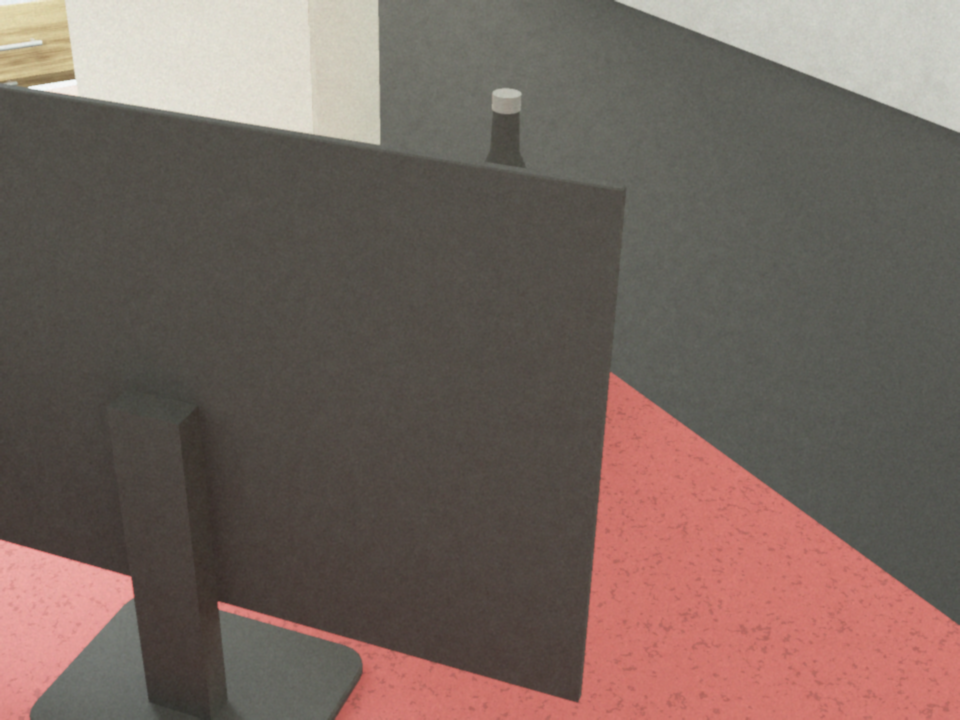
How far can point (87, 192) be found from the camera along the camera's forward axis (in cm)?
82.3

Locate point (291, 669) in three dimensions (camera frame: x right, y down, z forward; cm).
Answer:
(-15.0, 24.7, 104.2)

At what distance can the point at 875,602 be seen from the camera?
3.755 ft

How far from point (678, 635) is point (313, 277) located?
0.497 m

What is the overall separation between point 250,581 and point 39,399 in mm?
198

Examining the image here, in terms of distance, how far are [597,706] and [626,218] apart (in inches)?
110.27

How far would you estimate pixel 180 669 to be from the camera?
3.199ft

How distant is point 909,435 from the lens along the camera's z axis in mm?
2794

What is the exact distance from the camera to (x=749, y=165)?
409.8cm

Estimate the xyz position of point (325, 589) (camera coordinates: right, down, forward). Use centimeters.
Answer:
(-10.9, 16.1, 91.9)

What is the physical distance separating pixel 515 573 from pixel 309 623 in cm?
18.0

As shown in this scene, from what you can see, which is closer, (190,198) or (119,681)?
(190,198)

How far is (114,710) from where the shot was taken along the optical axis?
3.279ft

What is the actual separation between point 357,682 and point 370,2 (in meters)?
0.749

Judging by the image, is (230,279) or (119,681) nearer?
(230,279)

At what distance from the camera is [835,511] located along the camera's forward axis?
2.555 meters

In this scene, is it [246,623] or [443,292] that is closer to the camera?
[443,292]

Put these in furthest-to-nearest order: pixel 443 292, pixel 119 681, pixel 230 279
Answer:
pixel 119 681 → pixel 230 279 → pixel 443 292

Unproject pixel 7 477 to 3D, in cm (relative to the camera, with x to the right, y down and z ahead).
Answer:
(-35.5, 8.8, 98.1)

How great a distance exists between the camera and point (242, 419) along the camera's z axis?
0.869 m

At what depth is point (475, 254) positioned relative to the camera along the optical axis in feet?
2.446

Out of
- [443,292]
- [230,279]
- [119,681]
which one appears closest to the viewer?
[443,292]

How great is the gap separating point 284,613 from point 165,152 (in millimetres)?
350
